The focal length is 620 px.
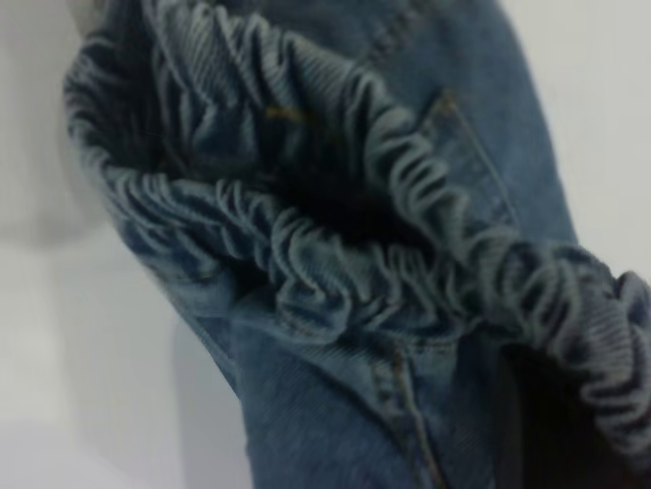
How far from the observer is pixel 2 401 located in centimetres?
17.8

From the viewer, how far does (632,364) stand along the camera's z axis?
0.355 feet

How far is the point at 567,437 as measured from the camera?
92 mm

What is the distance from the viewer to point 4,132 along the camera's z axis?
15.2 cm

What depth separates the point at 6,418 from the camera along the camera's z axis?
0.180m

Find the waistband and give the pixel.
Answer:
[336, 265]
